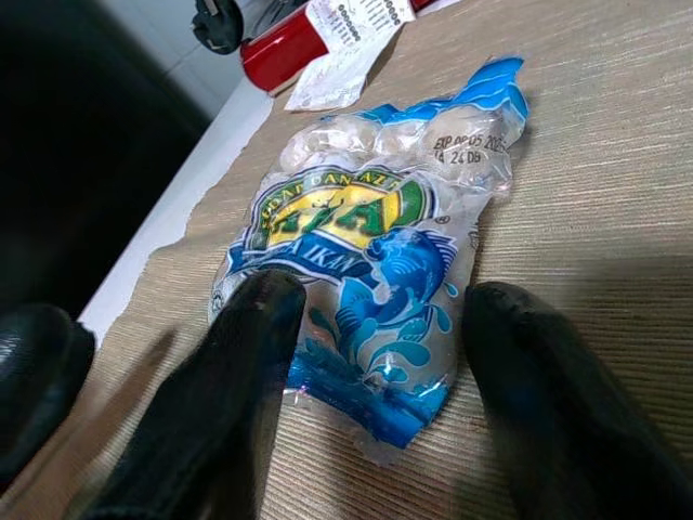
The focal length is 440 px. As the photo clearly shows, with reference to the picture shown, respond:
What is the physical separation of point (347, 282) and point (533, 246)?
51mm

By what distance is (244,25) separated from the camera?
40.8 cm

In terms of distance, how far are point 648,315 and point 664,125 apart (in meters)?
0.058

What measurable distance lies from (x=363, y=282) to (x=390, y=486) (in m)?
0.046

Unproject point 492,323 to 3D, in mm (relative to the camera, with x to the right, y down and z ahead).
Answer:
(30, 14, 91)

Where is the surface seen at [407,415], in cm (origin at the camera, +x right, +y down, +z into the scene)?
(1.3, 3.5, 9.5)

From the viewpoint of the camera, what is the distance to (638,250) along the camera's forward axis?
97 millimetres

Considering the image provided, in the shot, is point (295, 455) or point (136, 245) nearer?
point (295, 455)

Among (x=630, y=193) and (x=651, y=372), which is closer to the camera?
(x=651, y=372)

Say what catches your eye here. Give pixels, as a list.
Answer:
- clear plastic packet (374, 255)

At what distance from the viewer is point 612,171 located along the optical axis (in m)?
0.115

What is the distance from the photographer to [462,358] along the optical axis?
0.359 ft

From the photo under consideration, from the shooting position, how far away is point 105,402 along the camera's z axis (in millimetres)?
194

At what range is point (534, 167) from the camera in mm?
134

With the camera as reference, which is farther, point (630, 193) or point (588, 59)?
point (588, 59)

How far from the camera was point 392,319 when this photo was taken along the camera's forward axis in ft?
0.326

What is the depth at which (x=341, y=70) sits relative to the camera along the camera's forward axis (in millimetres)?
287

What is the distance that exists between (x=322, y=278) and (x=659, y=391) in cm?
7.4
